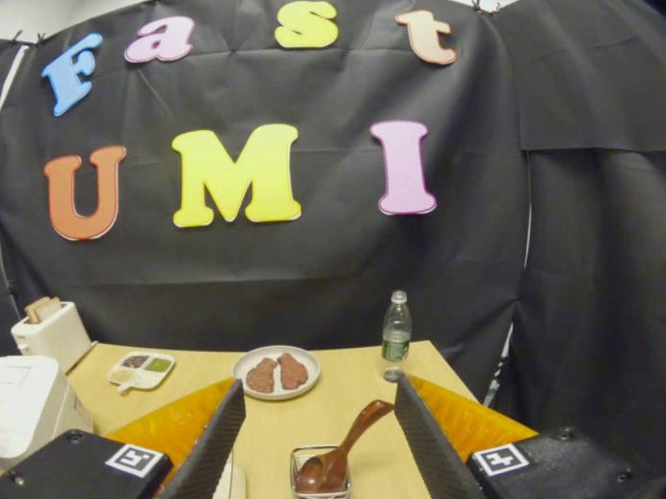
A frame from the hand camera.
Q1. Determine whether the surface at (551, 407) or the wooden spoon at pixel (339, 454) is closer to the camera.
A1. wooden spoon at pixel (339, 454)

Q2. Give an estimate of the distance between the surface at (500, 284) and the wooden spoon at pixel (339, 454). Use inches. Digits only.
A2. 33.4

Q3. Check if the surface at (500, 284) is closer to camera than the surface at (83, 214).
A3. no

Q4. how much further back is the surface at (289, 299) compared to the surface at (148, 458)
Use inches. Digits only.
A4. 31.2

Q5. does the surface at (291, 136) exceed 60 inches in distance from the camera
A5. no

